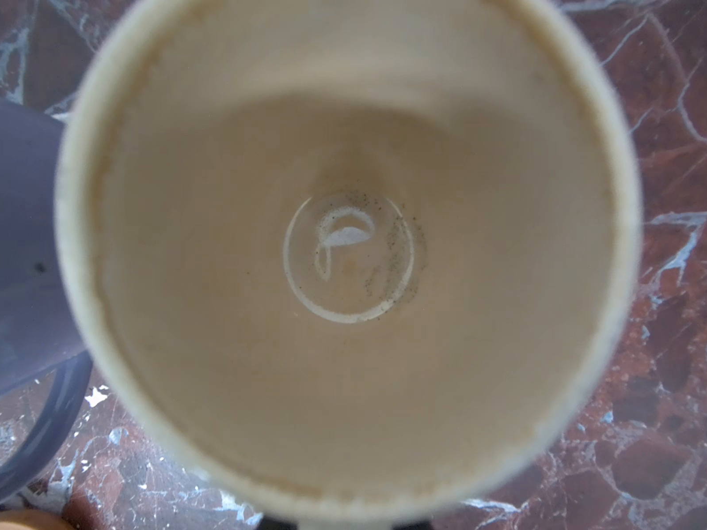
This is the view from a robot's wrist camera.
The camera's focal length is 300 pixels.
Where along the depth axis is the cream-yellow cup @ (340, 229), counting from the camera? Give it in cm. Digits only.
12.6
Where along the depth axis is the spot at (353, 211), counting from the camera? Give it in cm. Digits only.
12.6
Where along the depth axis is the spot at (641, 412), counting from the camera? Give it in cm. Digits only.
16.0
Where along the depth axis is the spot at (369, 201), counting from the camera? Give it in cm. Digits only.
12.5
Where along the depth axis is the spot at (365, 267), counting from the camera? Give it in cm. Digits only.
12.8
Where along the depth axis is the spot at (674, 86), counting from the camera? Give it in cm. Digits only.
13.8
